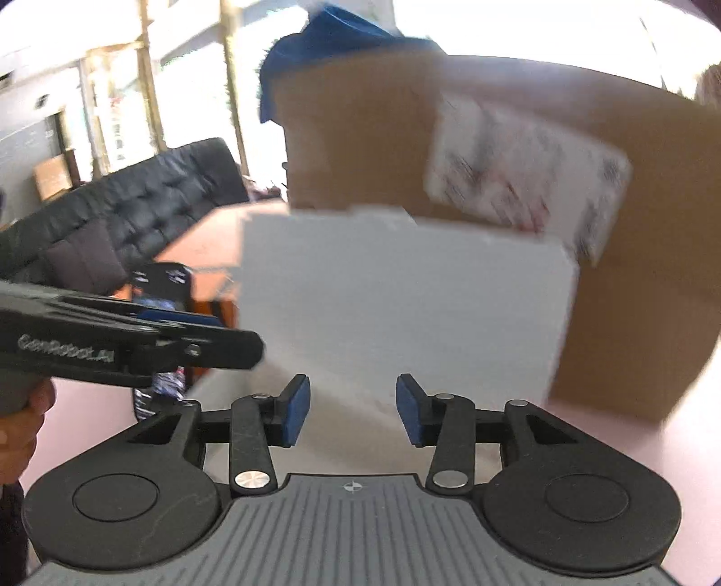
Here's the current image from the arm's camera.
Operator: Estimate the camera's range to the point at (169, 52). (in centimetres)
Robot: The point at (169, 52) sits about 236.7cm away.
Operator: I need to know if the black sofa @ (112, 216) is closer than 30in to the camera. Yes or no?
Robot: No
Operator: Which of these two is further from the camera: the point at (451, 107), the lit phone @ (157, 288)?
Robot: I'd go with the lit phone @ (157, 288).
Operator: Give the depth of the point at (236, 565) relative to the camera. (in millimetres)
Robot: Looks like 35mm.
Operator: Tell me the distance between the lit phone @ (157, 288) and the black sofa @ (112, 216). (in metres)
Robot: My estimate is 1.495m.
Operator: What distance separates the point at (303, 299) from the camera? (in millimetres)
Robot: 211mm or so.
